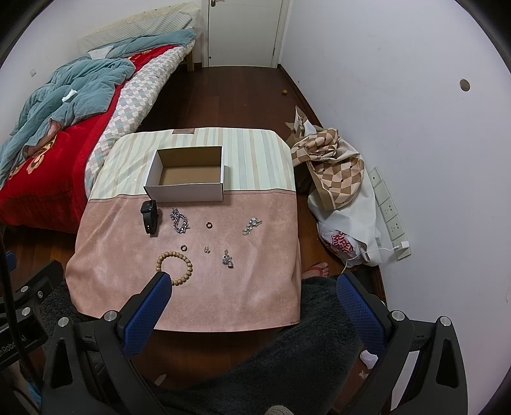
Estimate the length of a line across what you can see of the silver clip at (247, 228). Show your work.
Actual size ≈ 5.0 cm
Endpoints: (242, 234), (258, 219)
Size in the image = sqrt((258 - 242)^2 + (234 - 219)^2) = 22 px
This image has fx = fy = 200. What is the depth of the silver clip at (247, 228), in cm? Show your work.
Distance = focal length * actual size / size in the image = 200 * 5.0 / 22 = 45.5 cm
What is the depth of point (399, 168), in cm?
64.8
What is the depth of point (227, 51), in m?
1.732
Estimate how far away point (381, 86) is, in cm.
62.3
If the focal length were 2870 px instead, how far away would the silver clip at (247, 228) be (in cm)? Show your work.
Distance = focal length * actual size / size in the image = 2870 * 5.0 / 22 = 652.3 cm
